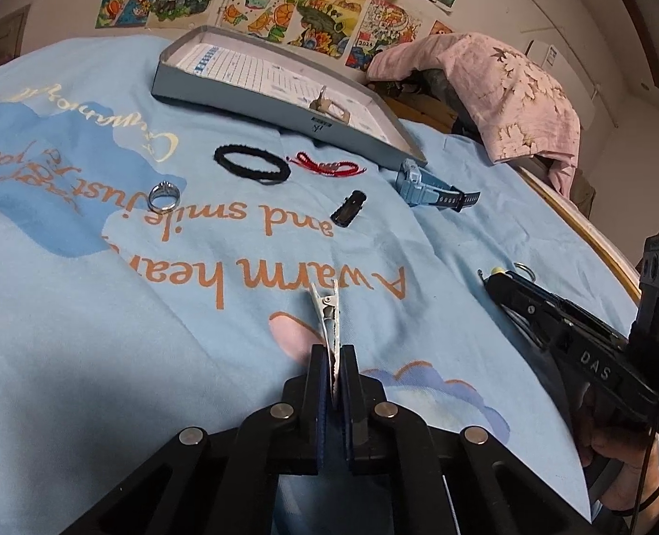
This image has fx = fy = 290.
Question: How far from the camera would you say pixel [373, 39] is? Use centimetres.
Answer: Estimated at 94.6 cm.

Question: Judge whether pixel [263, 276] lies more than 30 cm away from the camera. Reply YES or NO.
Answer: NO

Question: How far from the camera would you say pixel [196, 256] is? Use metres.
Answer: 0.125 m.

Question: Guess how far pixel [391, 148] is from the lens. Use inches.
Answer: The camera is 12.5 in from pixel [391, 148].

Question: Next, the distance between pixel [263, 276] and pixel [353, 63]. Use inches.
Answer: About 49.3 in, straight-line.

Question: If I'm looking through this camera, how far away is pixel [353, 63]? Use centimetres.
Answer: It's roughly 101.5 cm from the lens.

